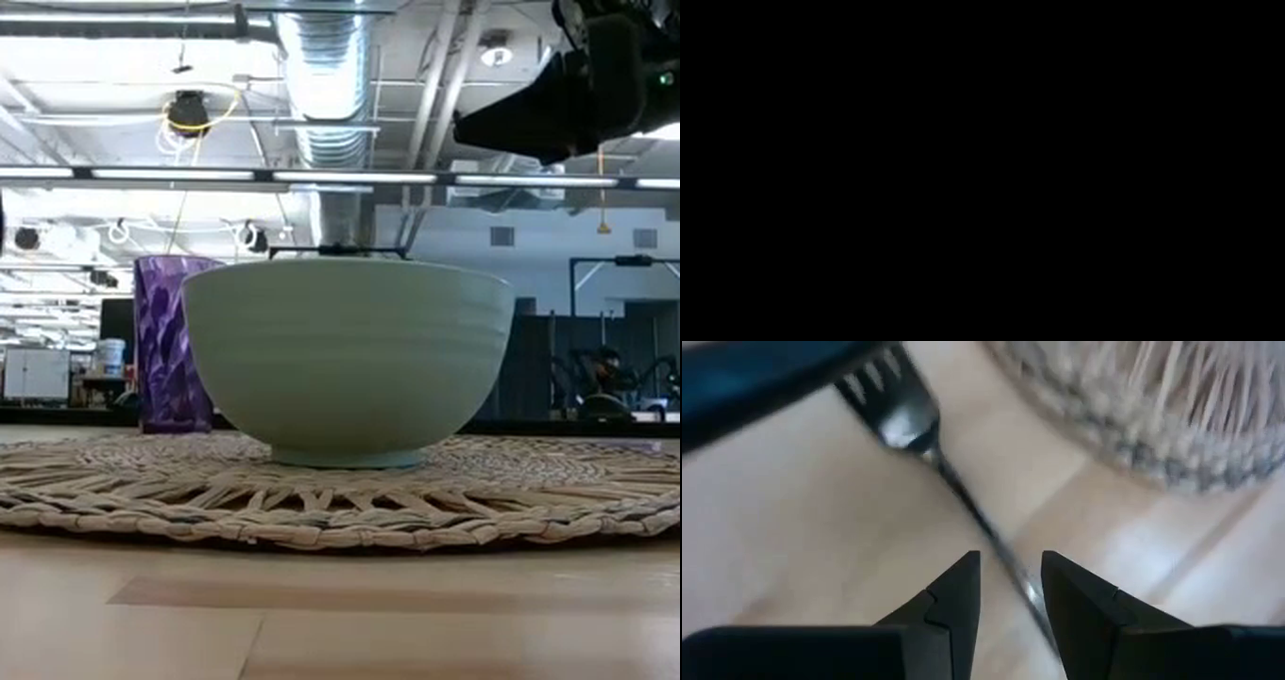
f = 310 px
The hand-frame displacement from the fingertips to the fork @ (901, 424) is 4.2 cm left, 4.8 cm up and 2.1 cm forward.
